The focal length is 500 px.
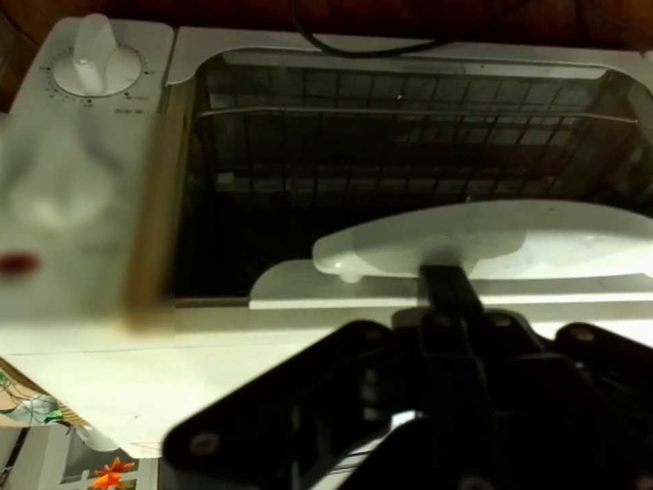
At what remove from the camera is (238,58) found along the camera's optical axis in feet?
0.907

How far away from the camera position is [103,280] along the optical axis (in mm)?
189

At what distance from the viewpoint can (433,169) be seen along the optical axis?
34.9cm

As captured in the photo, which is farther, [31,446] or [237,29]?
[31,446]

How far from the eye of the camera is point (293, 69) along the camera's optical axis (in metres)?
0.289

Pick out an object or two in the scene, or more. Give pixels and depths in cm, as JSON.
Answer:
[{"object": "pale curved handle", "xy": [575, 239], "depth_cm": 17.1}]

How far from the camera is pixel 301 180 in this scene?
0.342 metres

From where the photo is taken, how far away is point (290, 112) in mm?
298

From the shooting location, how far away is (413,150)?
1.100 feet

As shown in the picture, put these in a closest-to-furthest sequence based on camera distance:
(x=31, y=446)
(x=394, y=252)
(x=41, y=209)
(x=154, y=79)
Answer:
(x=394, y=252), (x=41, y=209), (x=154, y=79), (x=31, y=446)

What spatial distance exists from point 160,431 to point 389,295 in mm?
185

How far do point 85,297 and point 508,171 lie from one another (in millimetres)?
288

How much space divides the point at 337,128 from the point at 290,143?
0.101 ft

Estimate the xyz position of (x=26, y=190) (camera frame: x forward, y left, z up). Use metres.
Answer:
(0.205, 0.119, 0.022)

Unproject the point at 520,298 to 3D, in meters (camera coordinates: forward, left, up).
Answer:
(0.187, -0.074, -0.020)

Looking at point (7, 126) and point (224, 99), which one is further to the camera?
point (224, 99)

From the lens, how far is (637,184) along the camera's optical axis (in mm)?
294

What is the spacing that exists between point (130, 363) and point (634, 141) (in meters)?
0.300
